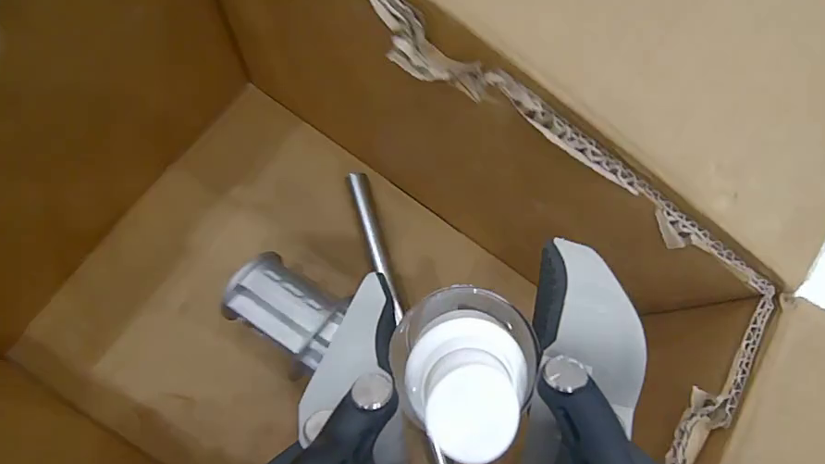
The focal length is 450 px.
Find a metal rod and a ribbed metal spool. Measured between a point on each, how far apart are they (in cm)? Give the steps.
Metal rod: at (369, 232), depth: about 29.6 cm
Ribbed metal spool: at (274, 300), depth: about 24.1 cm
Difference in the image plane: about 5.4 cm
Depth difference = 29.6 - 24.1 = 5.5 cm
Total distance = sqrt(difference in the image plane^2 + depth difference^2) = sqrt(5.4^2 + 5.5^2) = 7.7 cm
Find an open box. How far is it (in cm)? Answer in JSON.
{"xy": [549, 0], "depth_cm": 17.3}
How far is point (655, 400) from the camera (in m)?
0.208
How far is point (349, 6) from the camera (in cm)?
17.6
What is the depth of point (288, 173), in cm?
30.0
